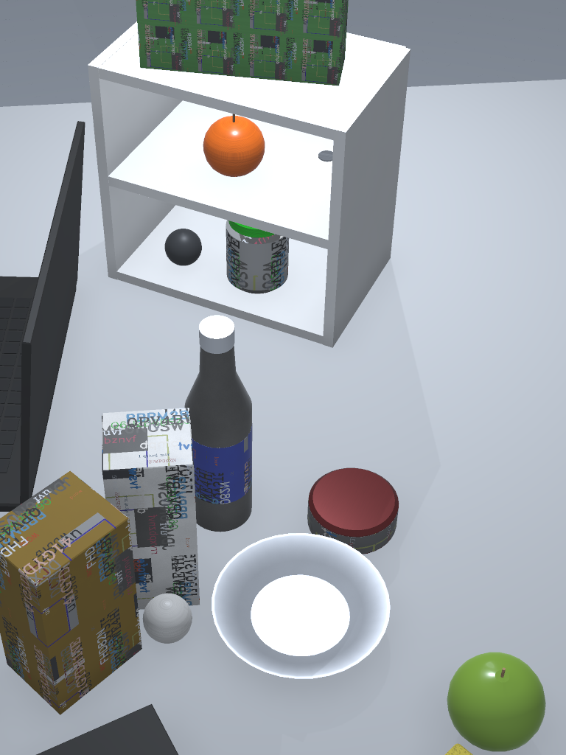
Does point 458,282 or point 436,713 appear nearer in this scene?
point 436,713

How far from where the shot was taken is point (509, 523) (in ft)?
4.01

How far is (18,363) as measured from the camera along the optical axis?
135.3cm

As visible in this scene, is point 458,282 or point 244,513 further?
point 458,282

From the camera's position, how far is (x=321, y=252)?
1503 mm

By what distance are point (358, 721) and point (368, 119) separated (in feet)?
1.90

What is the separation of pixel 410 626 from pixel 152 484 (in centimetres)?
27.7

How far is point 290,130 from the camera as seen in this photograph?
1.45 m

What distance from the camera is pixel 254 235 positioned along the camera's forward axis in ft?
4.54

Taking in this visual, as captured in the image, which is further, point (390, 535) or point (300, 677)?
point (390, 535)

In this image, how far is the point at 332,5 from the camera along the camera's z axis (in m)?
1.21

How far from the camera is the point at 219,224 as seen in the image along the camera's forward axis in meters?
1.54

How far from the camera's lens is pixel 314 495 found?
1.20 meters

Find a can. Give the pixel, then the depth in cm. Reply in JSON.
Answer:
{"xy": [354, 509], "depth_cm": 118.5}

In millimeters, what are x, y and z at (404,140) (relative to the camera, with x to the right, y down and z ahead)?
(162, -316, 1702)

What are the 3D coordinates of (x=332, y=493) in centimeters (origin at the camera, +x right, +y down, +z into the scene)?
(4.7, 10.9, 119.8)

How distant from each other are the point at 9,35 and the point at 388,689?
3125mm

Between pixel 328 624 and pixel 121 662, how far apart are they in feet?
0.60
